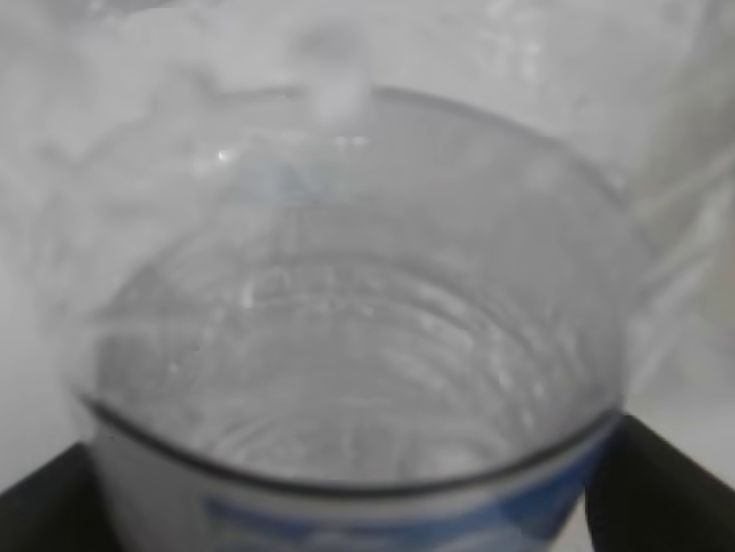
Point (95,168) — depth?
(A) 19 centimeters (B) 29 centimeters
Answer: B
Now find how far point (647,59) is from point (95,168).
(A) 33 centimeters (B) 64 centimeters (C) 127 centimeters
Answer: A
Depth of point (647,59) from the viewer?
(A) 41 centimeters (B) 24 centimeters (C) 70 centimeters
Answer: A
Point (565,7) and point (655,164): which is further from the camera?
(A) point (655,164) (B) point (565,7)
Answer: B
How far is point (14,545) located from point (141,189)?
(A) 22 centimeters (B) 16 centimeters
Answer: A
